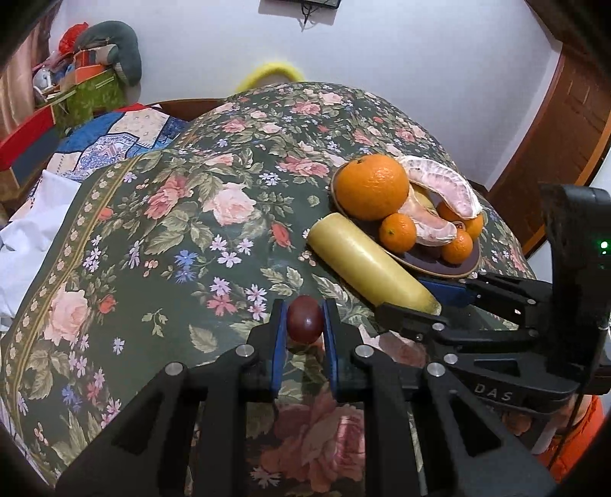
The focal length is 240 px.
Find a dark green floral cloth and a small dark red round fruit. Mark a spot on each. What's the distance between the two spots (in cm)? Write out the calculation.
Dark green floral cloth: at (172, 229), depth ≈ 15.8 cm
Small dark red round fruit: at (304, 319), depth ≈ 10.8 cm
Gap in the image plane ≈ 11.2 cm
Depth gap = 15.8 - 10.8 = 5.0 cm
Total distance = √(gap in the image plane² + depth gap²) = √(11.2² + 5.0²) = 12.3 cm
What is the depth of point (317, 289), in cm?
16.4
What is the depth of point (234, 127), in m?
0.381
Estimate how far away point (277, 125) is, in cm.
39.8
